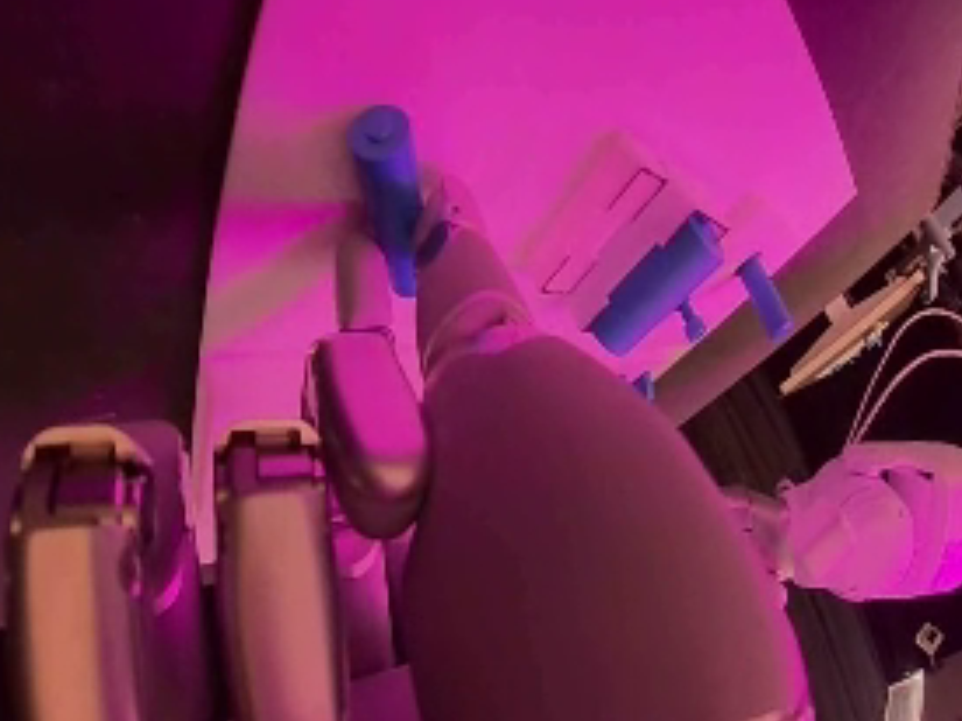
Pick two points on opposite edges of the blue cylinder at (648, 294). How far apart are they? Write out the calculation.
True size ≈ 6.1 cm
Edges: (601, 342), (712, 231)
Apparent size = √((712 - 601)² + (342 - 231)²) = 157 px
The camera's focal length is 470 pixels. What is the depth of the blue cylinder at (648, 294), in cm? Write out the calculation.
Depth = focal length × true size / apparent size = 470 × 6.1 / 157 = 18.3 cm
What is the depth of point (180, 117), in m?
0.09
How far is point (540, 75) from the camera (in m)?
0.11
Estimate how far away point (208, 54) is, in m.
0.08
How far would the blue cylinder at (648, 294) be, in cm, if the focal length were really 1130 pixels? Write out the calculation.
Depth = focal length × true size / apparent size = 1130 × 6.1 / 157 = 43.9 cm
